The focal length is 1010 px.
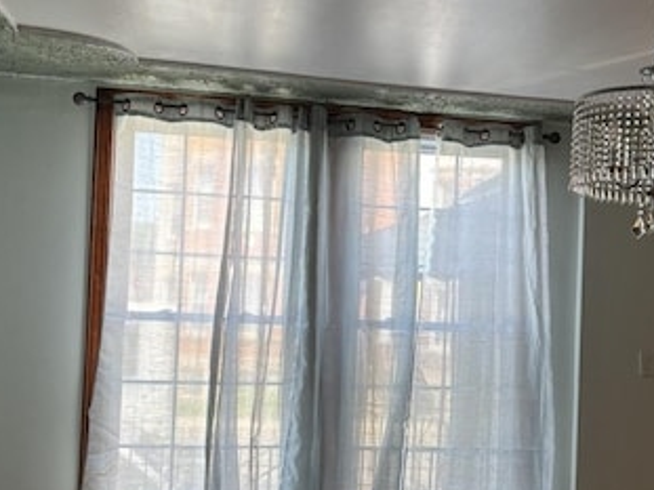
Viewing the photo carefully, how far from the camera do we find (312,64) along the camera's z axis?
12.9 feet

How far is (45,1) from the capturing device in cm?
333

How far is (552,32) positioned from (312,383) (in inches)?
75.4

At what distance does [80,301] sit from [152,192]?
0.56 meters

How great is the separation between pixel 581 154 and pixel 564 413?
2.24m

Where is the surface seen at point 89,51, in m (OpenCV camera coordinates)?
(-0.89, -0.73, 3.97)

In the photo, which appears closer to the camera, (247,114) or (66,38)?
(66,38)

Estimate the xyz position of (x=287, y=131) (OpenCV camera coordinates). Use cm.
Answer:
(-17, -50, 452)

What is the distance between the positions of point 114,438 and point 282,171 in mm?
1347

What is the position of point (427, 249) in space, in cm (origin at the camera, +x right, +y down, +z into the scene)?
(46, 2, 456)

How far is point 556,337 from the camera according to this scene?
4.71 metres

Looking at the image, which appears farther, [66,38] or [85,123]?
[85,123]

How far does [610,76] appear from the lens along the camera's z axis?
12.5 ft

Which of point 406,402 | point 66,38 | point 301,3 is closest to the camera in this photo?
point 301,3

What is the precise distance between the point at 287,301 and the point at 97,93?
120 centimetres

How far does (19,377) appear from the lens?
175 inches

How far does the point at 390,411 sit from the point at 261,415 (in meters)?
0.56

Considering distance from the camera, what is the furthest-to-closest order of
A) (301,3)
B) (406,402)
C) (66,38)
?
(406,402), (66,38), (301,3)

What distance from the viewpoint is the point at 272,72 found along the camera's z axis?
4094 mm

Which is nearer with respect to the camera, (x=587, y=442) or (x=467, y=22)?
(x=467, y=22)

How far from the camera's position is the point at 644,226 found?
103 inches

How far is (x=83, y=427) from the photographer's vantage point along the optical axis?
14.6ft

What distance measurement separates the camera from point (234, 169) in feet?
14.6
